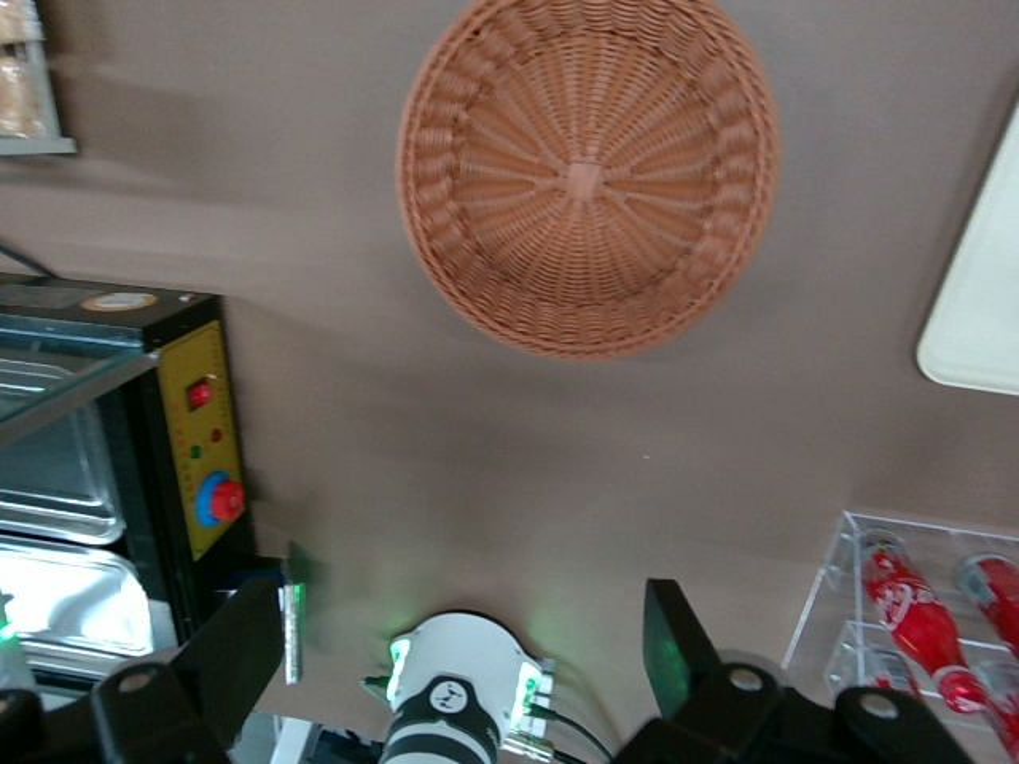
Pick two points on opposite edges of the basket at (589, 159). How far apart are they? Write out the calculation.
Physical size ≈ 29.0 cm
Opposite edges: (398, 179), (776, 179)
Size in pixels = 776 − 398 = 378 px
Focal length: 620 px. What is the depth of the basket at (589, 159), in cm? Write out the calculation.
Distance = focal length × physical size / size in pixels = 620 × 29.0 / 378 = 47.6 cm
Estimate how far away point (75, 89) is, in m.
0.56
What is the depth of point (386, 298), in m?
0.60
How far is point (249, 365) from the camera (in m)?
0.65
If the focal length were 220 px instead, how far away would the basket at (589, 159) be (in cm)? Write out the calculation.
Distance = focal length × physical size / size in pixels = 220 × 29.0 / 378 = 16.9 cm
